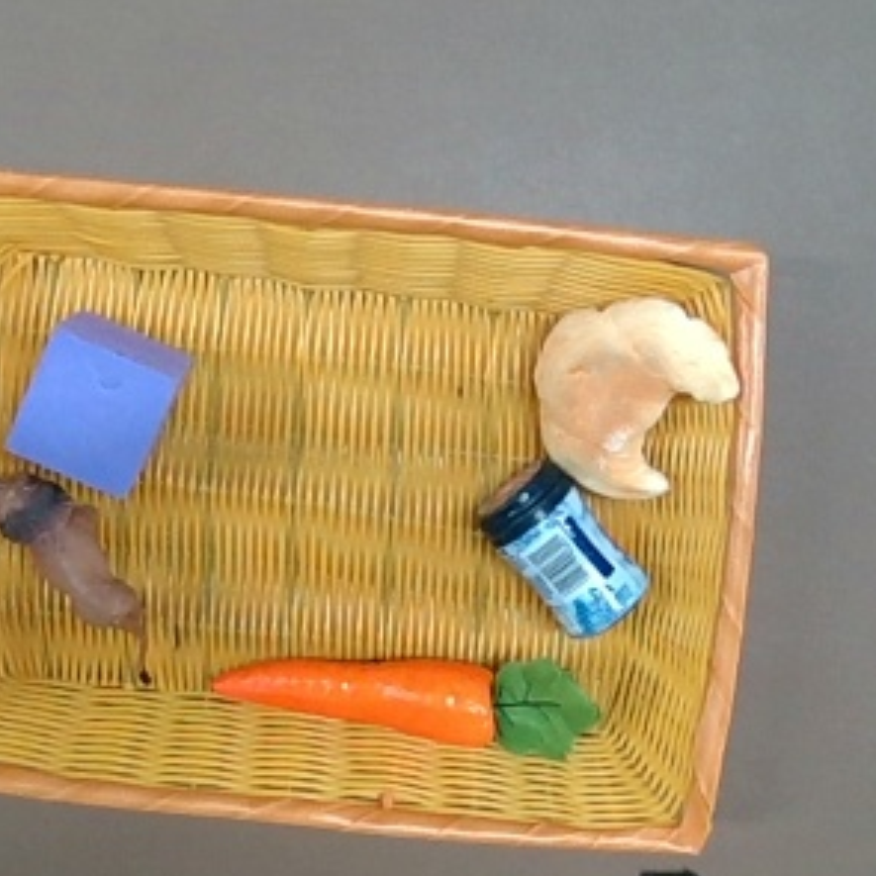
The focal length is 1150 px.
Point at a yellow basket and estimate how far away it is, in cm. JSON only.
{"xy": [357, 408], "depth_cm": 57.1}
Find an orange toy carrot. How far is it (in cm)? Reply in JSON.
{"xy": [438, 699], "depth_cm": 56.3}
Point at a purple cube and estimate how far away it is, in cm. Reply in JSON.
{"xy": [108, 381], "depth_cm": 50.9}
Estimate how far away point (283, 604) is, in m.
0.586
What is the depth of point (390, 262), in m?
0.529
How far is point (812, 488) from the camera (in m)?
0.578
